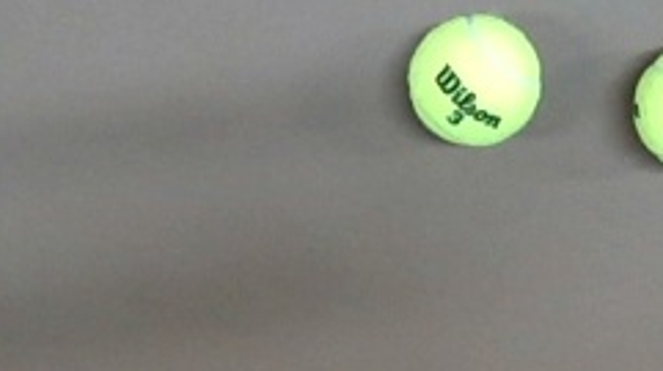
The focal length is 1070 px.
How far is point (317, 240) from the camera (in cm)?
60.2
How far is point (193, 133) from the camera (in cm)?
59.2
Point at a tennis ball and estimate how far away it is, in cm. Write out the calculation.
Position in the image: (474, 67)
Opposite edges: (408, 79), (537, 79)
Span in the image = 537 - 408 = 129 px
Physical span ≈ 6.4 cm
Depth = focal length × physical span / span in the image = 1070 × 6.4 / 129 = 53.1 cm
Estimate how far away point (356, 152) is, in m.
0.591
